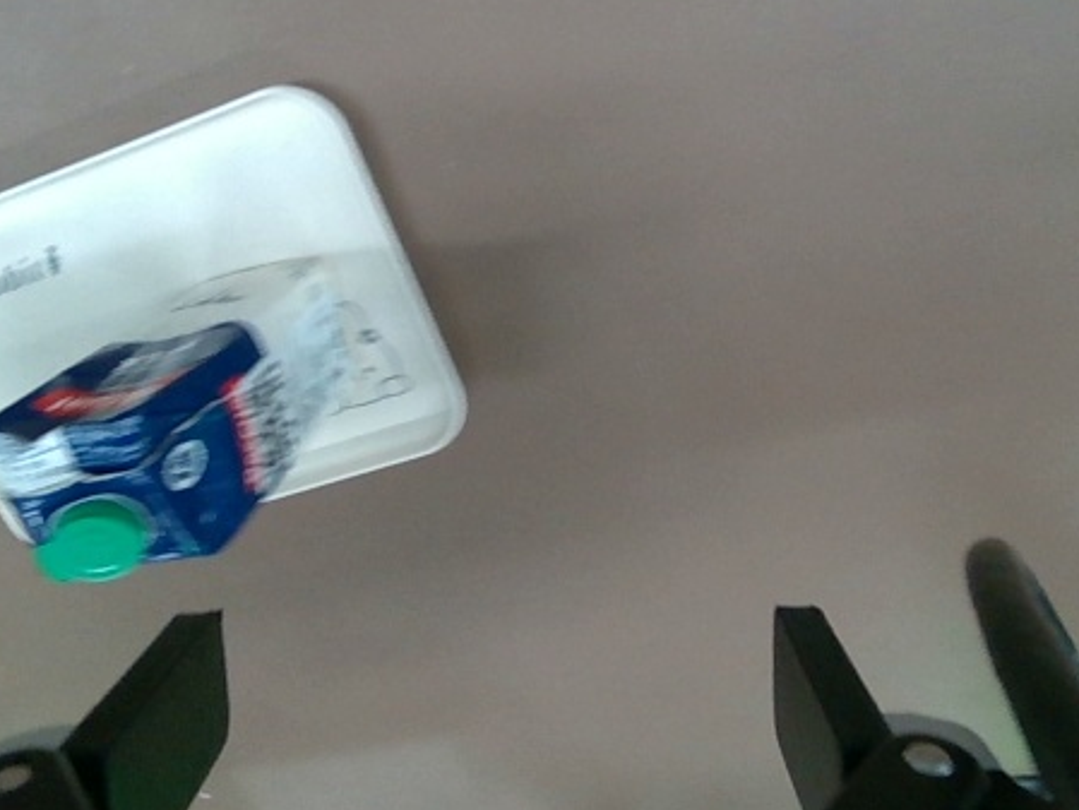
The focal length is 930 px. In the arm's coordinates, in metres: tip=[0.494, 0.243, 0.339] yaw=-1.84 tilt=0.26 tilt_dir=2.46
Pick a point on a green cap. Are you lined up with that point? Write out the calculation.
Green cap: at (99, 544)
Going straight down, the gripper lands at: (600, 178)
Gap right in the picture ≈ -0.164 m
Gap up in the picture ≈ -0.082 m
Picture right, in the arm's axes = (cos(yaw), sin(yaw)) = (cos(-1.84), sin(-1.84)) = (-0.266, -0.964)
Picture up, in the arm's axes = (-sin(yaw), cos(yaw)) = (0.964, -0.266)
Move = gap right × picture right + gap up × picture up = -0.164 × (-0.266, -0.964) + (-0.082) × (0.964, -0.266) = (-0.035, 0.180) m
New position = tip + move = (0.494, 0.243) + (-0.035, 0.180) = (0.459, 0.423) m
Length of the move = √((-0.035)² + 0.180²) = 0.183 m
Lined up (within 0.02 m)? 0.183 ≥ 0.02, so no
